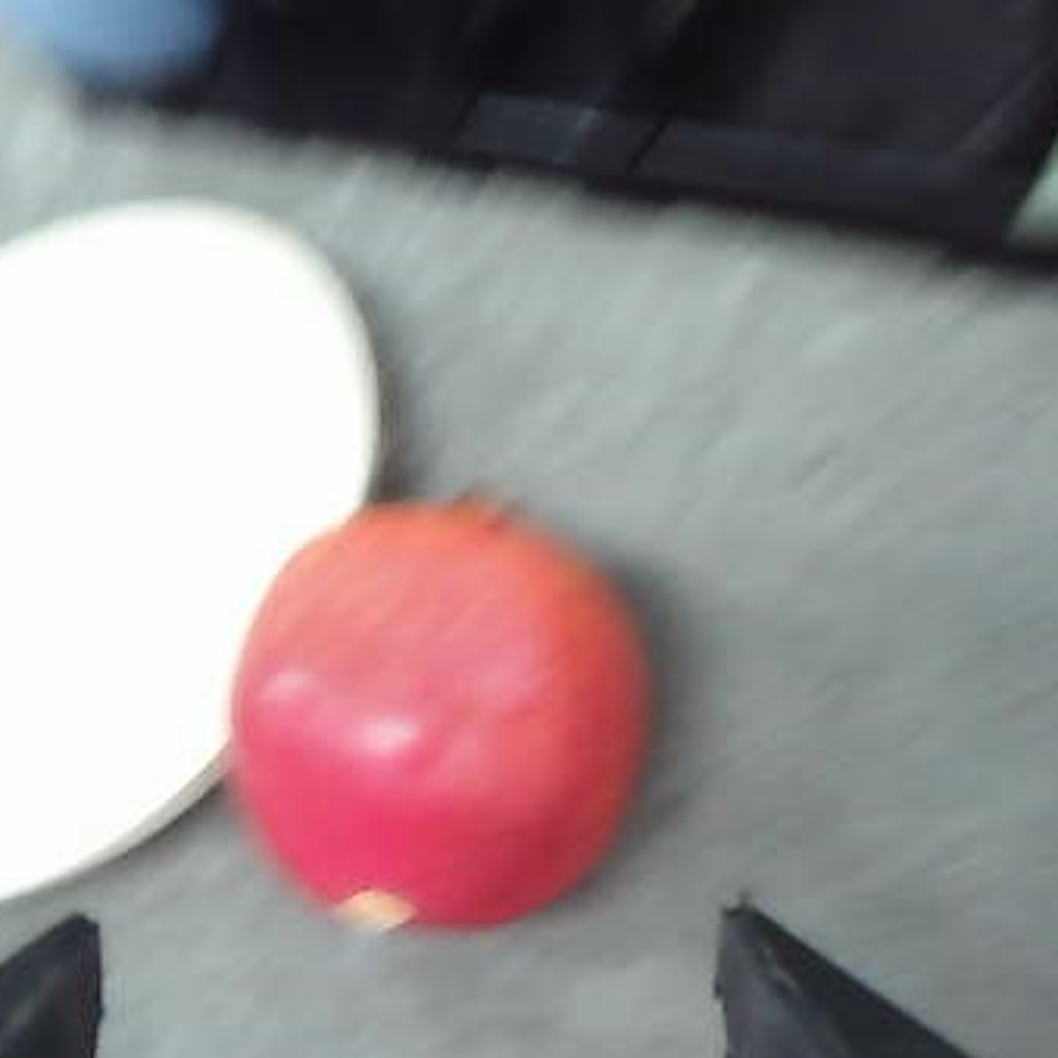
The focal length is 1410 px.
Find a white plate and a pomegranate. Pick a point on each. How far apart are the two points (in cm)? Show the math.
White plate: pixel (17, 544), depth ≈ 39.6 cm
Pomegranate: pixel (441, 716), depth ≈ 23.3 cm
Gap across the image ≈ 12.1 cm
Depth gap = 39.6 − 23.3 = 16.3 cm
Straight-line distance = √(gap across the image² + depth gap²) = √(12.1² + 16.3²) = 20.3 cm
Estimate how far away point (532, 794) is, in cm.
23.5
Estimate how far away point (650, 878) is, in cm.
27.4
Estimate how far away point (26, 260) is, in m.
0.41
